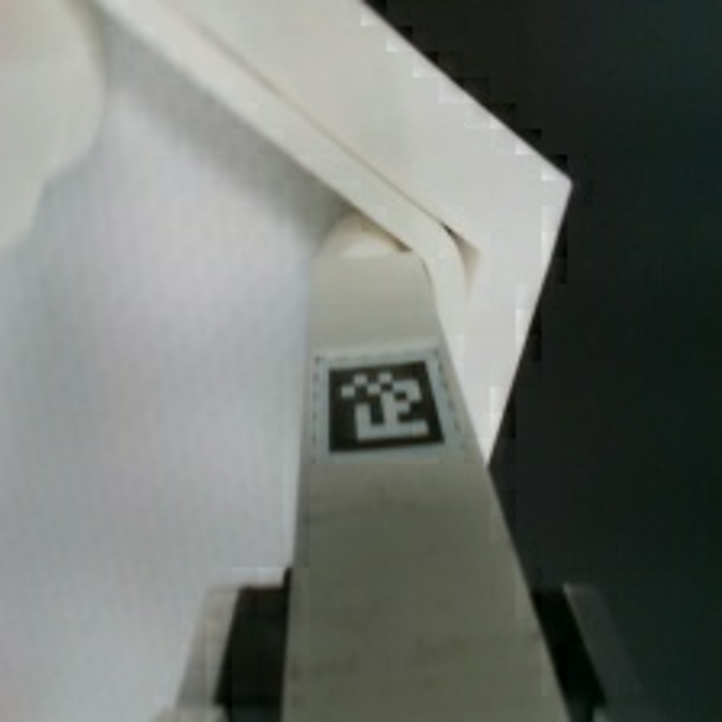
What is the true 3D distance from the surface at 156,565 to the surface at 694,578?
21.9 cm.

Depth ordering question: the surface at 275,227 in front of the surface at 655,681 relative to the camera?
Yep.

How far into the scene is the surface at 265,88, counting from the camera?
13.6 cm.

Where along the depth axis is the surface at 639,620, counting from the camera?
21.9 cm.

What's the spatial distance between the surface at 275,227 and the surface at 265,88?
3.7 cm.

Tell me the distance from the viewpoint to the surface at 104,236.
16.5 cm.

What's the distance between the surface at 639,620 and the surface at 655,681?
2.2 cm.

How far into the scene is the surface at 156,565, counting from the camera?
18.8 cm.

